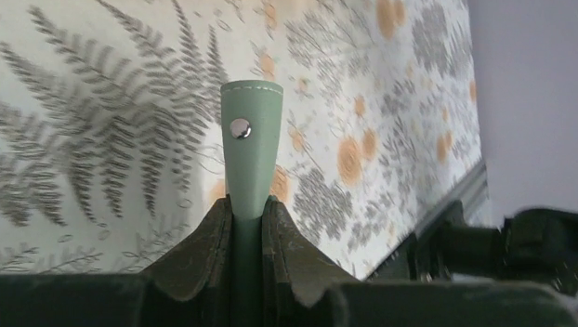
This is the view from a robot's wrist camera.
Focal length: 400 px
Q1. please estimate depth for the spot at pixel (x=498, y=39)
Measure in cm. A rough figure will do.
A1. 71 cm.

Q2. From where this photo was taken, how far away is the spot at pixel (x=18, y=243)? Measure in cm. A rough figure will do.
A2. Roughly 14 cm.

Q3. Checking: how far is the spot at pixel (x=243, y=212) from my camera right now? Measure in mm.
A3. It's 118 mm away.

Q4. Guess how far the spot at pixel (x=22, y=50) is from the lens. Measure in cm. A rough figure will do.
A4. Estimated at 14 cm.

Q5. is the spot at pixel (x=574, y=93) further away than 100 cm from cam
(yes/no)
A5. No

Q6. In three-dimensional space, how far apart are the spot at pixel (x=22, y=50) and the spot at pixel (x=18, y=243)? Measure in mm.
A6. Straight line: 73 mm.

